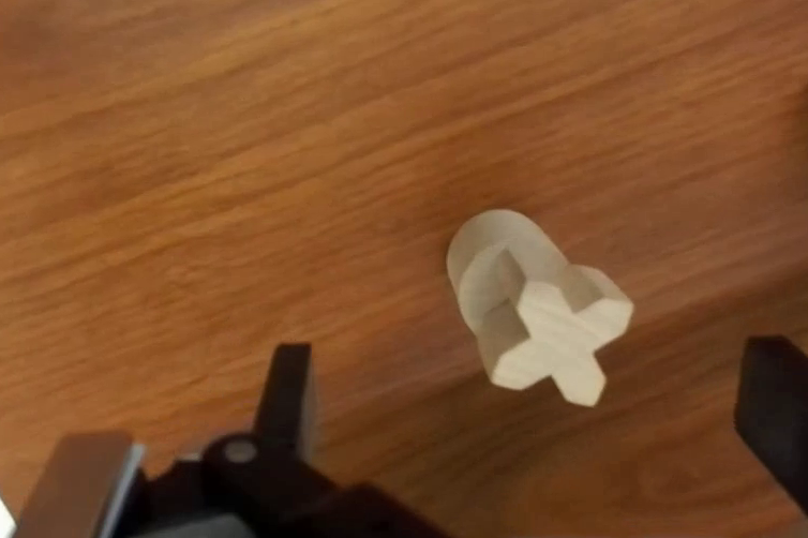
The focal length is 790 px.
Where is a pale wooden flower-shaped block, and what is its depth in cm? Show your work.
Location: (548, 309)
Edges: (487, 372), (567, 261)
Span in pixels = sqrt((567 - 487)^2 + (372 - 261)^2) = 137 px
Physical span ≈ 3.1 cm
Depth = focal length * physical span / span in pixels = 790 * 3.1 / 137 = 17.9 cm
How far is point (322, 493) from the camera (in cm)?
9.9
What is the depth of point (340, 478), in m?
0.239
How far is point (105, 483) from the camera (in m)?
0.104
